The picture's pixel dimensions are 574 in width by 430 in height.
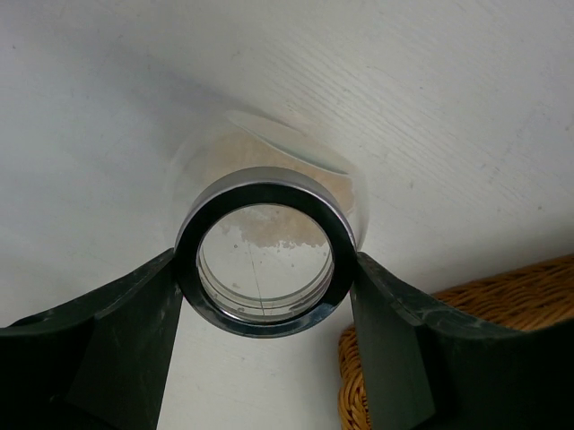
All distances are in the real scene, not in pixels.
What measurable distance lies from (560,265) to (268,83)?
0.279 meters

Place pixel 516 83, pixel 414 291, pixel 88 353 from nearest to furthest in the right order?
1. pixel 88 353
2. pixel 414 291
3. pixel 516 83

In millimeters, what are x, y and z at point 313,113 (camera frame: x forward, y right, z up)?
(237, 22, 71)

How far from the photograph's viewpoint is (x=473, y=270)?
0.299 metres

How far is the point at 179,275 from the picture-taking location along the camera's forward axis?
0.133 metres

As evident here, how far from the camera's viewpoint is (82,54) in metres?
0.211

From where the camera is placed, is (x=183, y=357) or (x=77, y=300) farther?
(x=183, y=357)

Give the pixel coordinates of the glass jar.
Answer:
[270,179]

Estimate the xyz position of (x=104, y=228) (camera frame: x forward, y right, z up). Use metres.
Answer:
(0.256, -0.129, -0.008)

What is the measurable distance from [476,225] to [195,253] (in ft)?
0.797

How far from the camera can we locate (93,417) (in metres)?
0.078

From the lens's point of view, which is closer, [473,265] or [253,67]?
[253,67]

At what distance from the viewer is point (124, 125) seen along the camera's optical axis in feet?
0.753

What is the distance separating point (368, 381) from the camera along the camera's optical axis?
11.7 centimetres

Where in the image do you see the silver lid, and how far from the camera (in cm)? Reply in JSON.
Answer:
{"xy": [189, 260], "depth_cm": 13.0}

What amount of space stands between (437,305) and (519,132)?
23.1cm

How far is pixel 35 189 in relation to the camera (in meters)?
0.241

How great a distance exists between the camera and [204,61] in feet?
0.717
